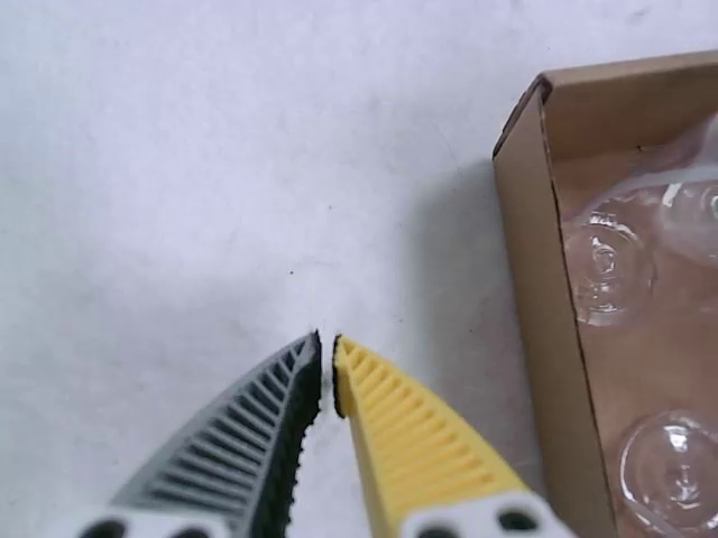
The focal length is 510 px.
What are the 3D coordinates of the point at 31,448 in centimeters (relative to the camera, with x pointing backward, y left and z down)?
(-15.8, 10.2, 5.6)

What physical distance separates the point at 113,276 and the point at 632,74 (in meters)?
0.162

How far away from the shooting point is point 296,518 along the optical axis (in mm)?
155

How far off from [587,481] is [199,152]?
15.2 centimetres

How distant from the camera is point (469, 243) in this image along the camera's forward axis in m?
0.169

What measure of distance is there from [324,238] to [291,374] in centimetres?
6.6

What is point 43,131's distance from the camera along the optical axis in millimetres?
176

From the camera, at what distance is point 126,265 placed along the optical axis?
0.168 m

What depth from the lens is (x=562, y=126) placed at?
146 mm

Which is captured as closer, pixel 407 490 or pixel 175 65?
pixel 407 490

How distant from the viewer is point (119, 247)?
16.9 centimetres

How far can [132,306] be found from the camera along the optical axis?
0.543ft

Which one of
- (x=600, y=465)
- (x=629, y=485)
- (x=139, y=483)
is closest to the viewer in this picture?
(x=139, y=483)

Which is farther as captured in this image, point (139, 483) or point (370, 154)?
point (370, 154)

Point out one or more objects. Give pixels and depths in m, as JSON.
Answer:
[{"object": "box wall", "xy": [550, 281], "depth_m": 0.131}]

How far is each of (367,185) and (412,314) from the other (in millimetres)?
46

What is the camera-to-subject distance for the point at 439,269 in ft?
0.551

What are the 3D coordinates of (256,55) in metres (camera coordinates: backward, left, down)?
(-0.181, 0.037, -0.076)
